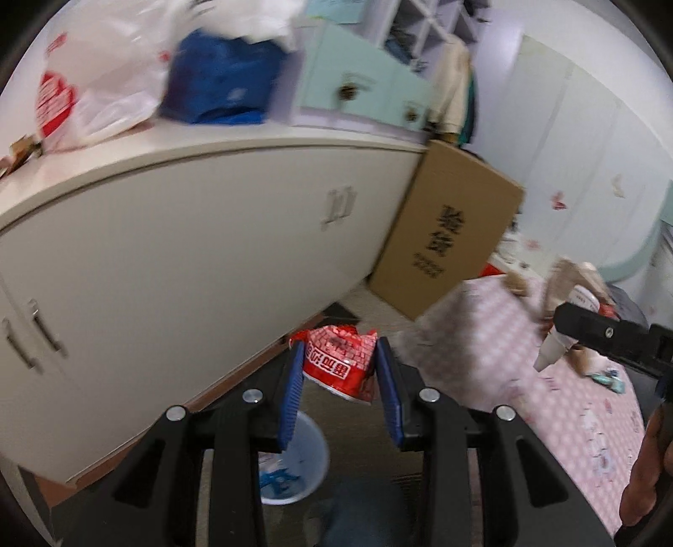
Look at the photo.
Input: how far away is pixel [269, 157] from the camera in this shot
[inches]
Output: It's 16.5 inches away.
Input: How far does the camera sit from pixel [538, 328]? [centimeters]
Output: About 29.5 centimeters from the camera.
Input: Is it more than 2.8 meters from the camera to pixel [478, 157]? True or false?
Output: False.
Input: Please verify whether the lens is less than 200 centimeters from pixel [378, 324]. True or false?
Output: True.
